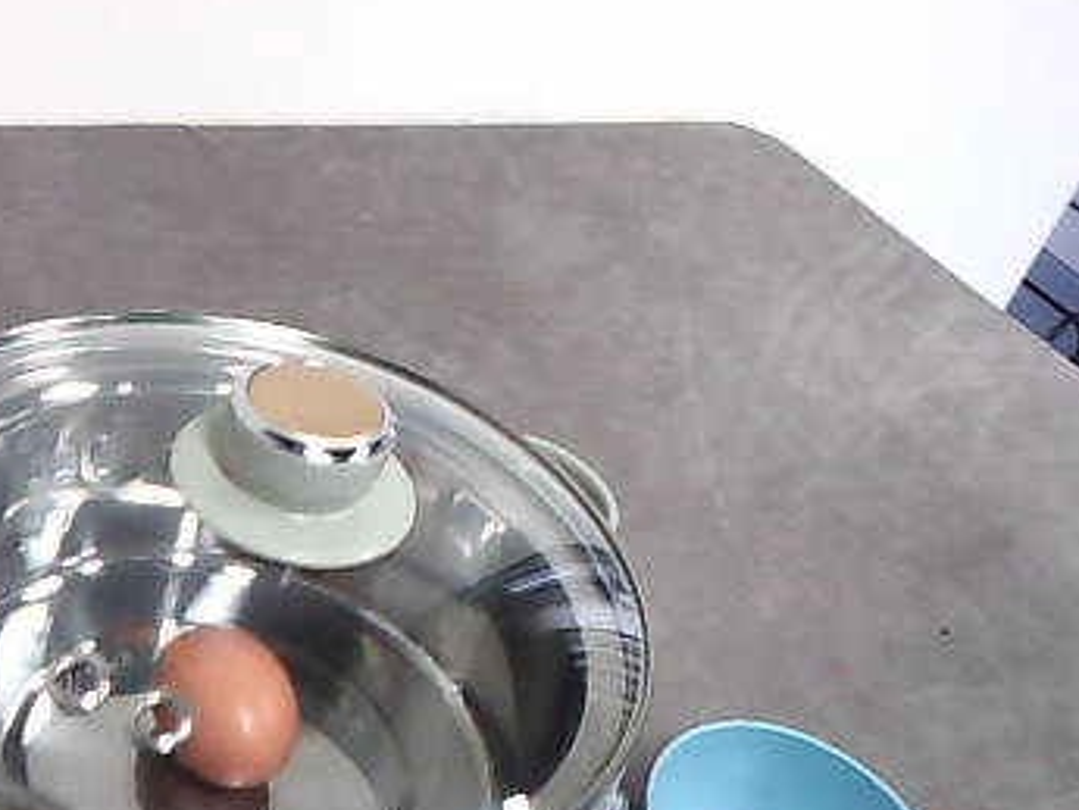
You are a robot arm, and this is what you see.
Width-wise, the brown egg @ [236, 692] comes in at 3.4 centimetres.
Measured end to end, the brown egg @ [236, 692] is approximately 5.3 centimetres.
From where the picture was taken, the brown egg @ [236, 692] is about 45.4 centimetres away.
